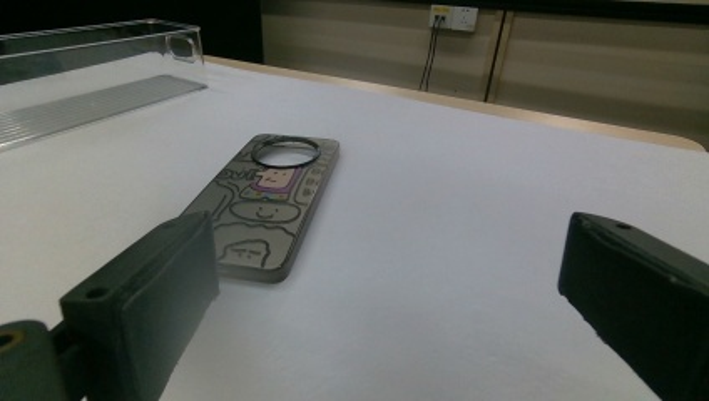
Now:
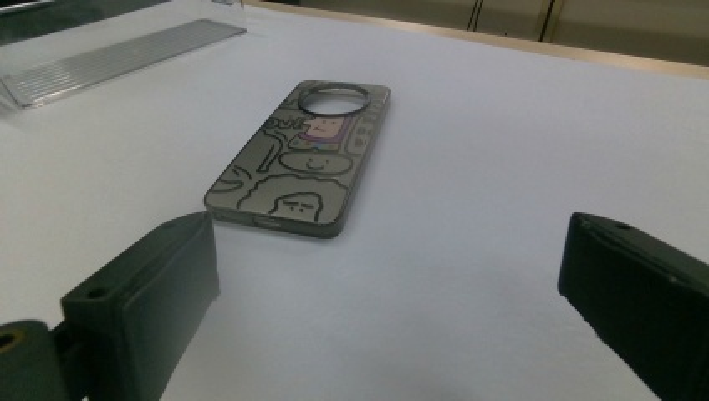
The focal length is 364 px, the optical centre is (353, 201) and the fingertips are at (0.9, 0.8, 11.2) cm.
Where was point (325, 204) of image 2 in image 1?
[272, 250]
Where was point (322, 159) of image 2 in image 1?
[272, 208]
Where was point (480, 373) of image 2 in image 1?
out of view
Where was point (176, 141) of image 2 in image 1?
[129, 192]
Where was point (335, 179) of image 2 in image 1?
[283, 227]
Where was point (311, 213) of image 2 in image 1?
[258, 259]
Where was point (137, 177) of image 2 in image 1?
[86, 228]
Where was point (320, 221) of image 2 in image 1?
[266, 266]
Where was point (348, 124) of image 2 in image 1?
[298, 175]
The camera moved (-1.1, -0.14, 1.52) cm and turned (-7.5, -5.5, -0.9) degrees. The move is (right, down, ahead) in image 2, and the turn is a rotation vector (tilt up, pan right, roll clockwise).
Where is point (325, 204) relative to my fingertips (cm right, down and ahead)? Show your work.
Match in image 1: (272, 250)
Lens distortion: small
With the camera's turn undone = (272, 250) rotated by (7.5, 5.5, 0.9) degrees = (308, 201)
Shift in x = 308 - 325 = -17 px
Pixels from centre = 308 - 353 = -45 px
Depth = (focal length · move right - pixels from centre · move ahead) / shift = (364 · (-1.1) - (-45) · 1.52) / (-17) = (-400.4 - (-68.4)) / (-17) = -332 / (-17) = 19.5 cm
Right of the camera = (x - centre x) · depth / focal length = (325 - 353) · 19.5 / 364 = -1.5 cm
Down from the camera = (y - centre y) · depth / focal length = (204 - 201) · 19.5 / 364 = 0.2 cm
From the fingertips = (right, down, depth) - fingertips = (-1.5, 0.2, 19.5) - (0.9, 0.8, 11.2) = (-2.4, -0.6, 8.3) cm
Would the fingertips close on that exact spot? no
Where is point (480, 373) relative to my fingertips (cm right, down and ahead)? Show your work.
Match in image 1: out of view, so can't triangulate
Depth ≈ 13.6 cm
Right of the camera = (x - centre x) · depth / focal length = (480 - 353) · 13.6 / 364 = 4.7 cm
Down from the camera = (y - centre y) · depth / focal length = (373 - 201) · 13.6 / 364 = 6.4 cm
From the fingertips = (right, down, depth) - fingertips = (4.7, 6.4, 13.6) - (0.9, 0.8, 11.2) = (3.8, 5.6, 2.4) cm
Would the fingertips close on that exact spot? no
